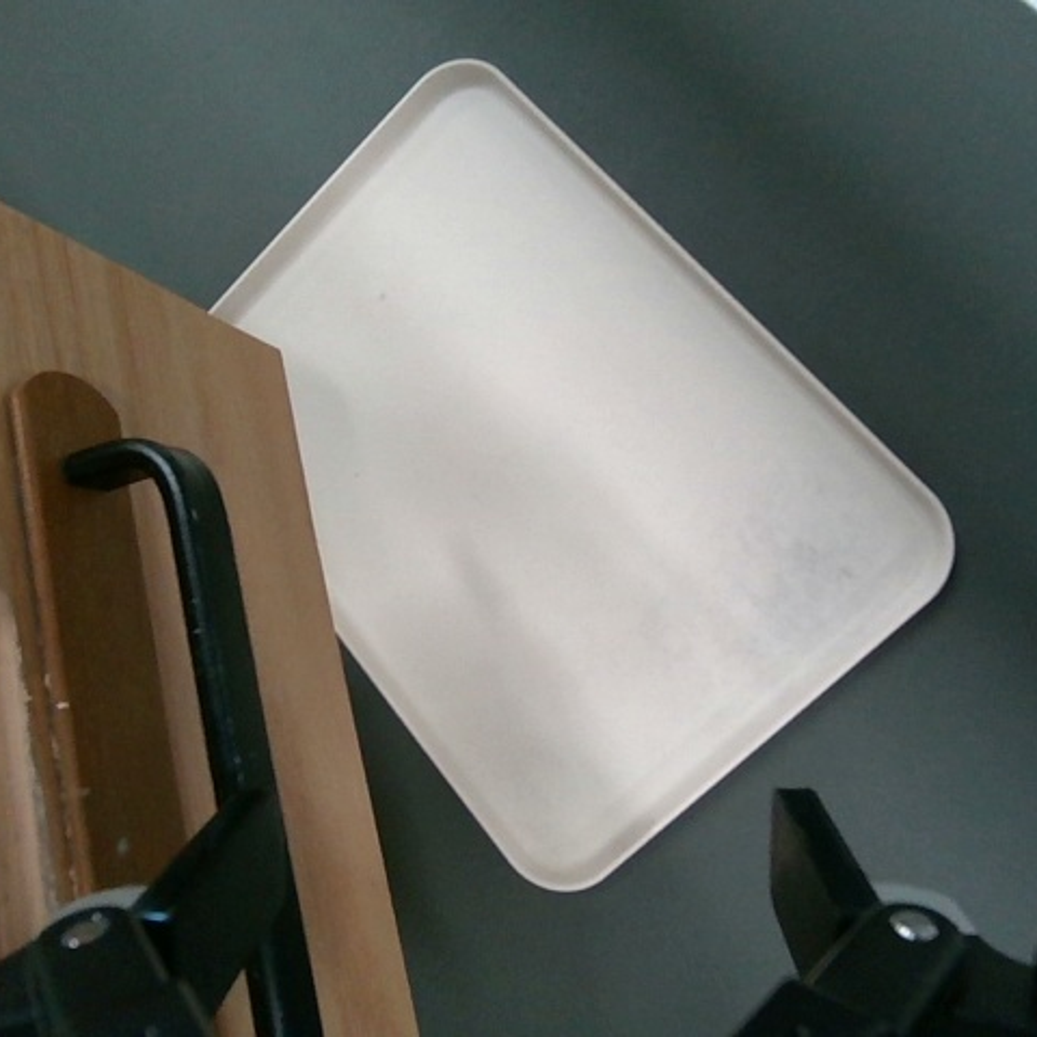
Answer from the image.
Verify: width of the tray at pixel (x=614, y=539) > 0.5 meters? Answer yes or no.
No

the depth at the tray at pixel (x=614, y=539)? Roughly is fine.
About 42 centimeters

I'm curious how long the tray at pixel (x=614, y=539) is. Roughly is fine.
About 38 centimeters

